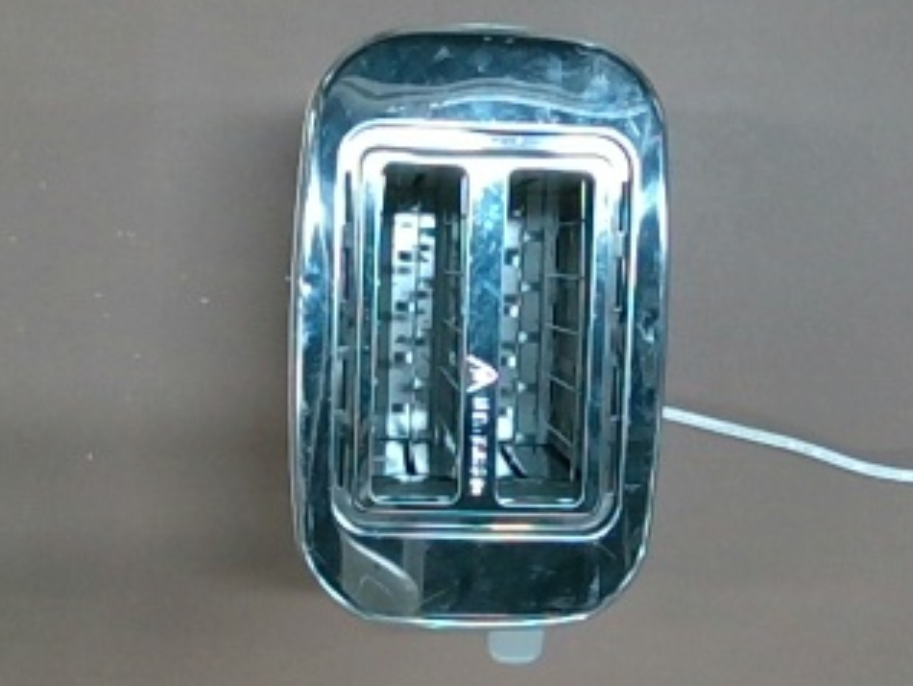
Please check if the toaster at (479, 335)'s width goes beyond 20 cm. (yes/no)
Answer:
No.
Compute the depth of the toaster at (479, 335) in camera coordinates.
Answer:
17.9 in.
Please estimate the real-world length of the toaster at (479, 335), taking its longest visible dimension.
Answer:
9.6 in.
